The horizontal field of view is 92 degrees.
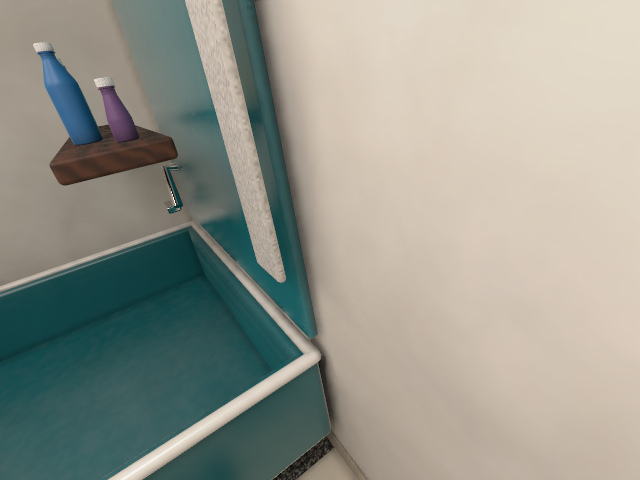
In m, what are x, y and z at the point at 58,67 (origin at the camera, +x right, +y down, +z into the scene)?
(-0.602, -0.397, 0.713)

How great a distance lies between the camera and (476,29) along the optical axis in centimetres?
26.7

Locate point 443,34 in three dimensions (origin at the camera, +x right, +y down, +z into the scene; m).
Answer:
(0.116, -0.194, 0.292)

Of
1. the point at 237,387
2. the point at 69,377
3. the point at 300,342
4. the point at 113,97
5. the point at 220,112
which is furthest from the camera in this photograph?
the point at 69,377

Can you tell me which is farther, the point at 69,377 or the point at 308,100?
the point at 69,377

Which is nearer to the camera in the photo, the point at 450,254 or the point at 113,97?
the point at 450,254

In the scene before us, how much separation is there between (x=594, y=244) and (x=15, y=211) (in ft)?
7.50

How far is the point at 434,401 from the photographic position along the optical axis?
53.3 centimetres

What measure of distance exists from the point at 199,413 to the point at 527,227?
50.24 inches

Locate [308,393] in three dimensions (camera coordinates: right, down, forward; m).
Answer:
(-0.034, 0.459, 0.927)

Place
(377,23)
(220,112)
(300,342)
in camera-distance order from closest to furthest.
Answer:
(377,23) < (220,112) < (300,342)

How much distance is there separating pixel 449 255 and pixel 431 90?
0.628 feet

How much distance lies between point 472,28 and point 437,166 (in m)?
0.13

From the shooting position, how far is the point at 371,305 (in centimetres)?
58.7

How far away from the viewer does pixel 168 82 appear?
3.639 feet

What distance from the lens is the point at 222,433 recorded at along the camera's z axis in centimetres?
78.1

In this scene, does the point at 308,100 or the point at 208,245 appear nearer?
the point at 308,100

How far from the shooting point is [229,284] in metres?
1.37

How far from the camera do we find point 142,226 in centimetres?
199.1

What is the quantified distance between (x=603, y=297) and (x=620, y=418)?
0.13 metres

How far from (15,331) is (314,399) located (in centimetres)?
164.6

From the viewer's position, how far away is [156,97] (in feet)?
4.59

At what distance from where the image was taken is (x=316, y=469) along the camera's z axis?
3.732 feet
